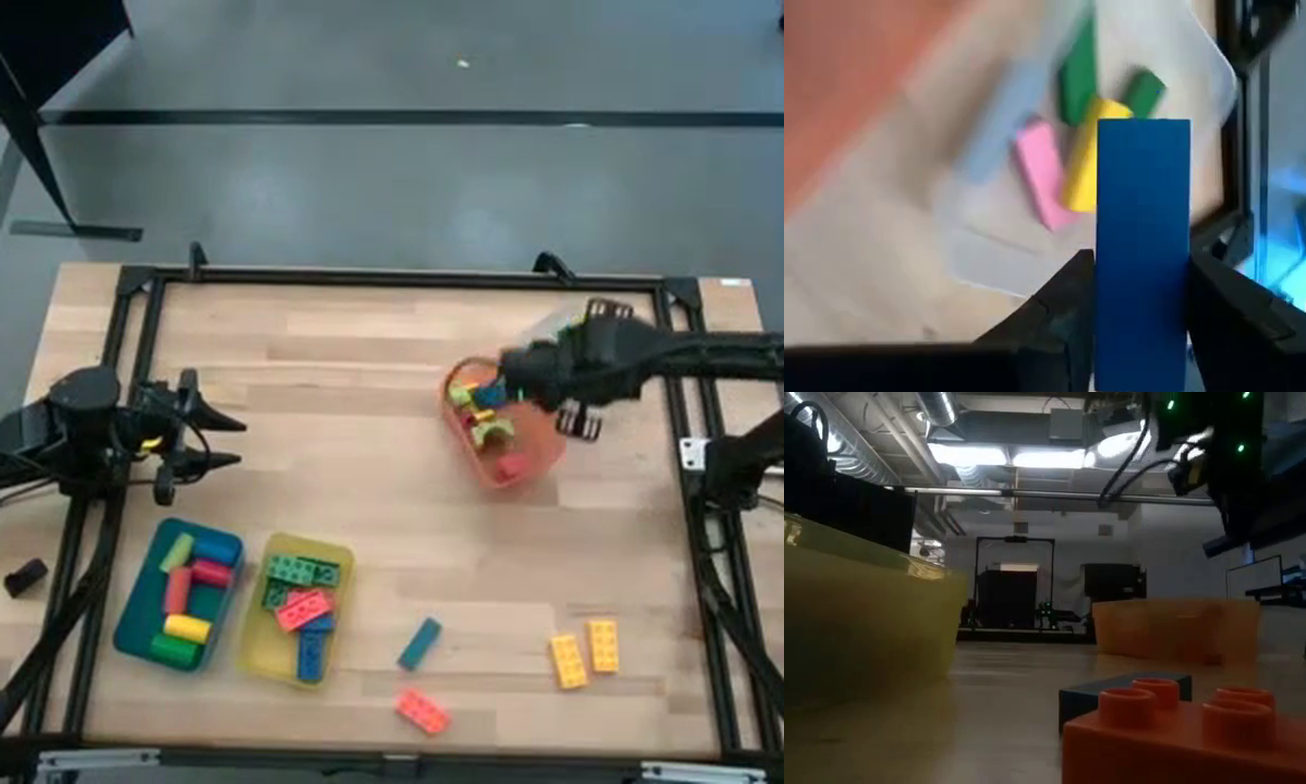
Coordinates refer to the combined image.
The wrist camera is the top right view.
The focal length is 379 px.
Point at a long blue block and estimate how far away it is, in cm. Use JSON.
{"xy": [1143, 252], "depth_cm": 9.5}
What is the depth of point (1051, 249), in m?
0.297
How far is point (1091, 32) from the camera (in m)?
0.236
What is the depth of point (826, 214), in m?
0.201
